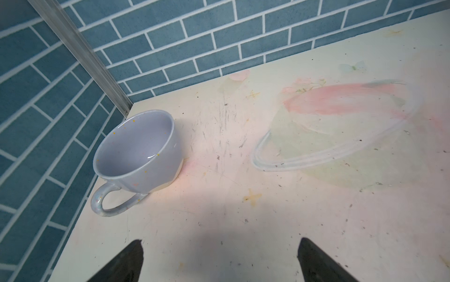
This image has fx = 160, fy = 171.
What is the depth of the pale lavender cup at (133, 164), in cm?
24.3
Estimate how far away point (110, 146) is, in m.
0.23
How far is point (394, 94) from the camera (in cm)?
24.6
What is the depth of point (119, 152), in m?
0.24
